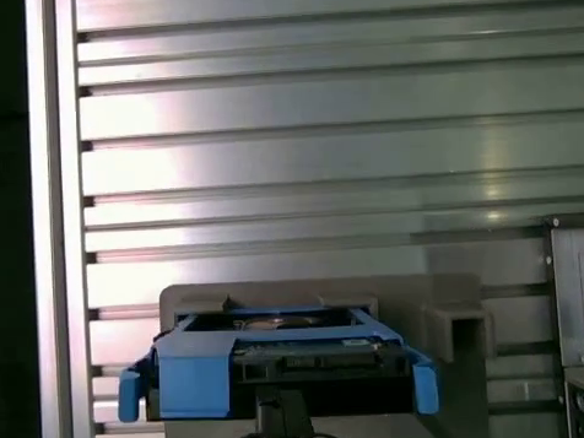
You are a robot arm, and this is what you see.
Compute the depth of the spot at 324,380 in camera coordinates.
It's about 182 mm away.
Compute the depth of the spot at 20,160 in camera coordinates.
It's about 1105 mm away.
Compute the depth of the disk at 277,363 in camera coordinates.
It's about 182 mm away.
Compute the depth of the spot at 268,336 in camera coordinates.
It's about 212 mm away.
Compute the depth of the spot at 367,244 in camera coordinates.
It's about 340 mm away.
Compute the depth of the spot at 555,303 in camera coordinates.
It's about 342 mm away.
